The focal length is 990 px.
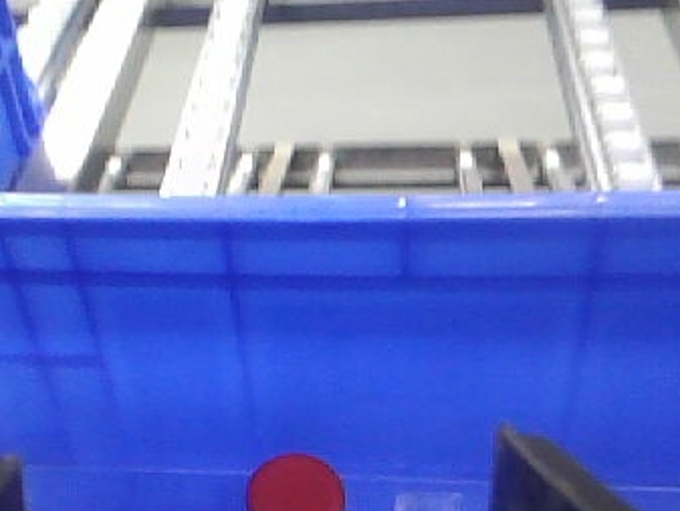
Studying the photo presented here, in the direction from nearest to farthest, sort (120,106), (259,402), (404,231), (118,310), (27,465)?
(404,231)
(118,310)
(259,402)
(27,465)
(120,106)

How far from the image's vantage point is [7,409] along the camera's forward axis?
0.46 m

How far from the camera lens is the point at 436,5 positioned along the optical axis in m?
1.02

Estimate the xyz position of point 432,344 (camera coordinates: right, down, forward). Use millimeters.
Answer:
(38, 37, 417)

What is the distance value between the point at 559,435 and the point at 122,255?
0.678 ft

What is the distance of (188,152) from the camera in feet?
2.34

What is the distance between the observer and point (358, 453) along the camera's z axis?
0.47m

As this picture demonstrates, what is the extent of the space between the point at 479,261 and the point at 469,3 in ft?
2.24

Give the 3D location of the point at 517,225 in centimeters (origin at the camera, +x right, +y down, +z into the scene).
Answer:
(6.5, -1.1, 37.6)

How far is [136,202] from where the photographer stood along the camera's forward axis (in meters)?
0.39

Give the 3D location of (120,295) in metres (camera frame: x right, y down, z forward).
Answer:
(-0.091, 0.017, 0.407)

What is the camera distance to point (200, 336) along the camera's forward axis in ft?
1.38

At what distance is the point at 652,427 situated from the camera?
444 mm

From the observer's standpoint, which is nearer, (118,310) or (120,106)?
(118,310)

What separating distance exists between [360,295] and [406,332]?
0.03m

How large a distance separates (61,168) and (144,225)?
12.35 inches

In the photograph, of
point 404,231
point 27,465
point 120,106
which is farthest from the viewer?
point 120,106

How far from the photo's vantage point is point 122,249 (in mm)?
390

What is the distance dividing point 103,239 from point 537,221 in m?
0.17

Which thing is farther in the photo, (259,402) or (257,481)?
(259,402)

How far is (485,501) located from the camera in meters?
0.47

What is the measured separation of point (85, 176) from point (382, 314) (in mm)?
354

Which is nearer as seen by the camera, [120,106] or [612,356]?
[612,356]
